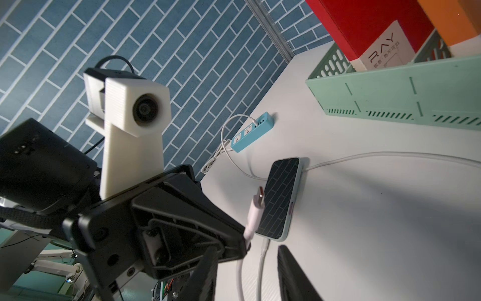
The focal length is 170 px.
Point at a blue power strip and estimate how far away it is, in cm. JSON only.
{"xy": [252, 132], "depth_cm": 51.4}
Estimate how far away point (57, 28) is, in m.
0.467
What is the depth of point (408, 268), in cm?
16.0
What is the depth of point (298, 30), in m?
0.622
